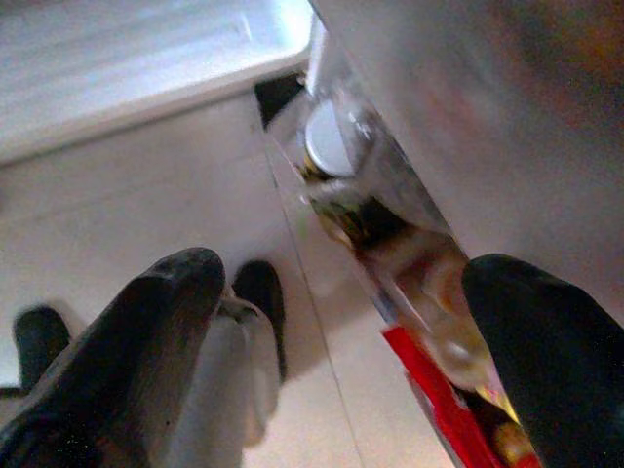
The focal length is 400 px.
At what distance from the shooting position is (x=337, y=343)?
621 millimetres

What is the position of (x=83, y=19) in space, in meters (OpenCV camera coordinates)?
(-0.266, -0.242, 0.456)

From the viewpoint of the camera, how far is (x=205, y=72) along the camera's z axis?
512 millimetres

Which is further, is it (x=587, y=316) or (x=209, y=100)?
(x=209, y=100)

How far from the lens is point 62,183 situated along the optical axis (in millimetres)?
568

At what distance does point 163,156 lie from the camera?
0.576 meters

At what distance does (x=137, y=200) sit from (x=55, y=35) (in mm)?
224

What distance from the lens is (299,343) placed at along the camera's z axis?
618mm

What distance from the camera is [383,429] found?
0.626 metres

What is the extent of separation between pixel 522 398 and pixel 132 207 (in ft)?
1.944

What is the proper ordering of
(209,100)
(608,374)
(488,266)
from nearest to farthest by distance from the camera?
1. (608,374)
2. (488,266)
3. (209,100)

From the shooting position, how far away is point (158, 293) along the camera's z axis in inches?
2.82

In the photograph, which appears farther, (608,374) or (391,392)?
(391,392)

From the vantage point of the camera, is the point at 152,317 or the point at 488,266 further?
the point at 488,266

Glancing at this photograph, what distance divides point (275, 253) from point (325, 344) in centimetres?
16.3

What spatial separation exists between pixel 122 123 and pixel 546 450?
1.994ft

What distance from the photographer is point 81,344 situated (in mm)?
62

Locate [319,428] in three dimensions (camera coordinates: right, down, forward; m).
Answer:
(0.010, 0.314, 0.620)

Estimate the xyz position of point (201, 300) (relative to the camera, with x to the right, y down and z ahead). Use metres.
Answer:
(-0.025, 0.016, 0.088)

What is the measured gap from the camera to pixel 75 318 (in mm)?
580

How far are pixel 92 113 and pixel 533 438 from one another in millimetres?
573

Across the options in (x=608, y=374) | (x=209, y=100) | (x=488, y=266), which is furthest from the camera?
(x=209, y=100)

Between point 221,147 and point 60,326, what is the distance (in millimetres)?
354
